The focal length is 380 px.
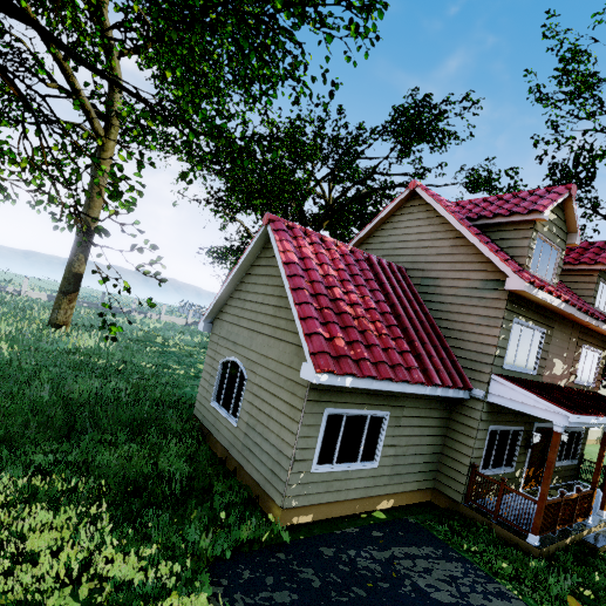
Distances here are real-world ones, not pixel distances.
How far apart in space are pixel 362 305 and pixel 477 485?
232 inches

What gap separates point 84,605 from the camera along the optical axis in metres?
4.76

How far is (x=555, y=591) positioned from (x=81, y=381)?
15.0 metres

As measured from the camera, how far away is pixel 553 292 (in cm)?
968

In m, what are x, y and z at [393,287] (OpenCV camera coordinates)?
(2.76, -0.43, 11.20)

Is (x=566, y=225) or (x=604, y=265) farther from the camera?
(x=604, y=265)

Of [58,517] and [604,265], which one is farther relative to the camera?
[604,265]

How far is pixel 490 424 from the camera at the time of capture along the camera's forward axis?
31.7 ft

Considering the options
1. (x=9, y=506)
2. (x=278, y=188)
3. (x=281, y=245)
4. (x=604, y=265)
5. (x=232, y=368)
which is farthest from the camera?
(x=278, y=188)

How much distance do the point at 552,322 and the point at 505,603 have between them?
789 centimetres

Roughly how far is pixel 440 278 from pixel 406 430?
4890mm

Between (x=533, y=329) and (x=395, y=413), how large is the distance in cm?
511

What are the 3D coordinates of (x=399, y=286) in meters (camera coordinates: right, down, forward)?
(3.06, -0.48, 11.64)

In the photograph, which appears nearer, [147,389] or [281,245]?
[281,245]

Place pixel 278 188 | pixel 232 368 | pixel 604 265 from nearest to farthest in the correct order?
pixel 232 368, pixel 604 265, pixel 278 188

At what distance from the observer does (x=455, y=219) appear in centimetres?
1111

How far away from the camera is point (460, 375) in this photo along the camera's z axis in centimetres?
975

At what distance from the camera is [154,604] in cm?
495

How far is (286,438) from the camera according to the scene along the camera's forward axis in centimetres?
773

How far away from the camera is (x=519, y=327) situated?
10069 mm

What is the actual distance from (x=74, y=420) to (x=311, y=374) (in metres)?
6.60

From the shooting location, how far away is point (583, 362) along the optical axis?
12.7 meters

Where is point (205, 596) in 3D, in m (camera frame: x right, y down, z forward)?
(-1.33, 4.06, 5.03)
